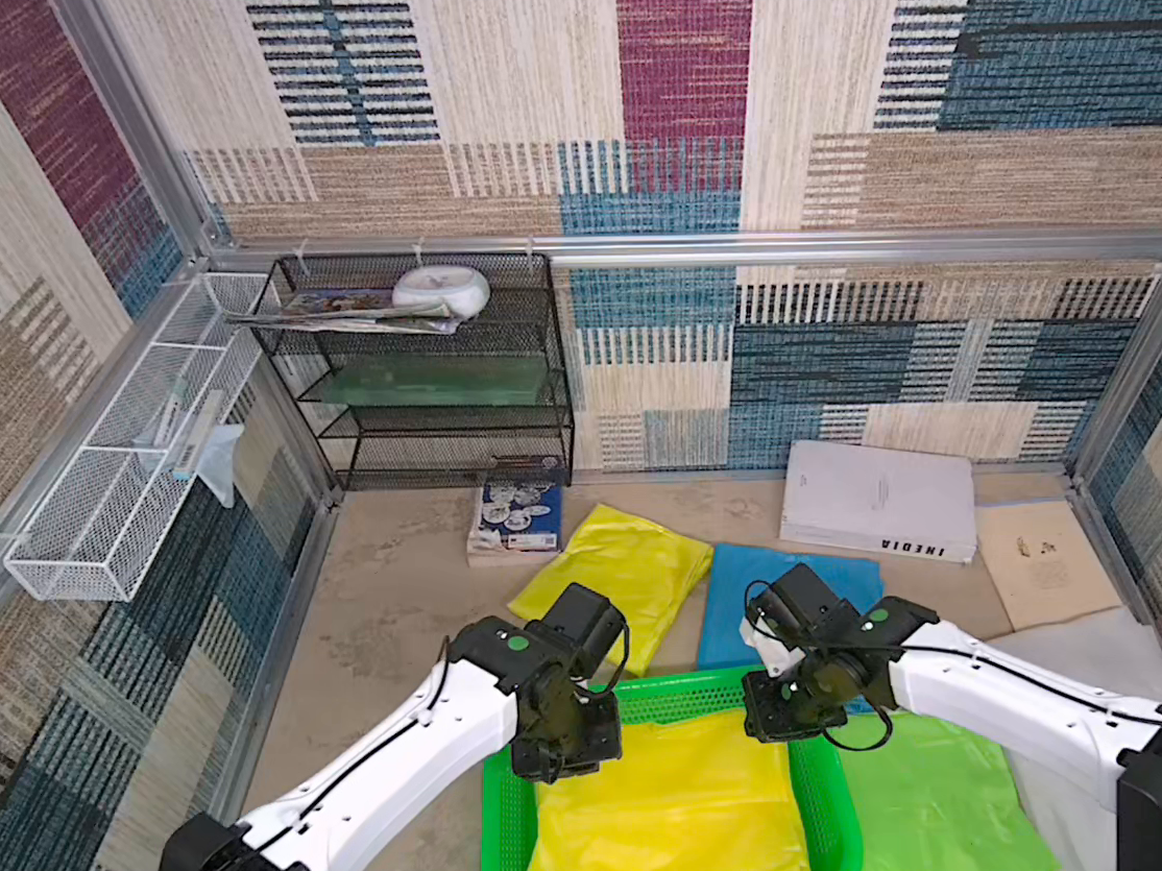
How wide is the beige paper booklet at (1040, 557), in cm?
17.4
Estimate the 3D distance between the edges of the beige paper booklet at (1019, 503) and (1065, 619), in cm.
18.7
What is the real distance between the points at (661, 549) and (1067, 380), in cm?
64.0
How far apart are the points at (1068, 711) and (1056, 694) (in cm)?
1.3
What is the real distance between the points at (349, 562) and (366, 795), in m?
0.73
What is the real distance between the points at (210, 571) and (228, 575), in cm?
3.9
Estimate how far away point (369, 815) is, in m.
0.46
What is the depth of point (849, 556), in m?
1.12
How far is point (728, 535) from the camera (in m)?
1.16
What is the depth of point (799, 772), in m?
0.91
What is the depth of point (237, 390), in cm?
85.6
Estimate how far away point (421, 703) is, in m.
0.53
